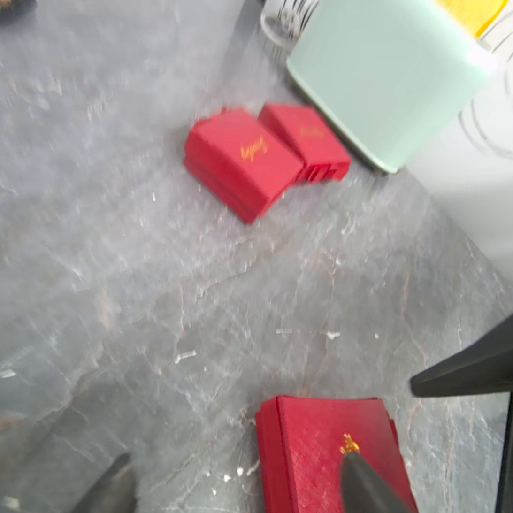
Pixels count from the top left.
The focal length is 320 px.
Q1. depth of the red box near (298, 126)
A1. 344 mm

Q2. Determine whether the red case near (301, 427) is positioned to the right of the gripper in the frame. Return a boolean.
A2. True

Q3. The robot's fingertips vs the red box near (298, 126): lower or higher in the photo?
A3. Lower

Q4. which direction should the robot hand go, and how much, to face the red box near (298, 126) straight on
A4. 66 mm right, 77 mm up

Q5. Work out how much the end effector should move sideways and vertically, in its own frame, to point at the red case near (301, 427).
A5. 35 mm right, 56 mm down

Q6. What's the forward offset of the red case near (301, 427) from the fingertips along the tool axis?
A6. 59 mm

